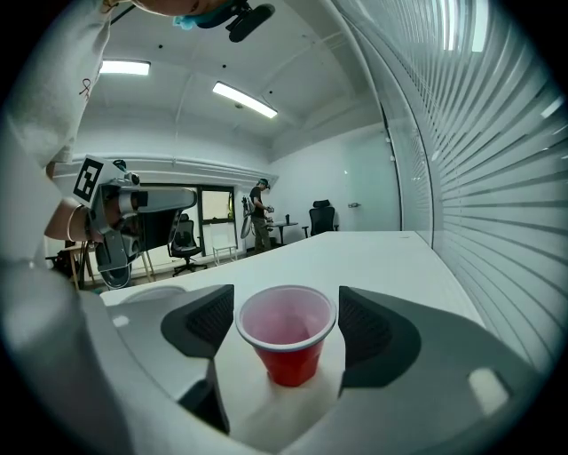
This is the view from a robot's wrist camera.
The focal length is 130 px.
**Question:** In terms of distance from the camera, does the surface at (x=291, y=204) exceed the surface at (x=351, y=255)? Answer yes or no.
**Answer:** Yes

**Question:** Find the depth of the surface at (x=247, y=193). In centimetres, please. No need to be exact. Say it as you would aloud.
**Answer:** Three hundred eighty-five centimetres

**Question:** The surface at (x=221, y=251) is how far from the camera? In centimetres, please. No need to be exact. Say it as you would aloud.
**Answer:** Three hundred twenty-one centimetres

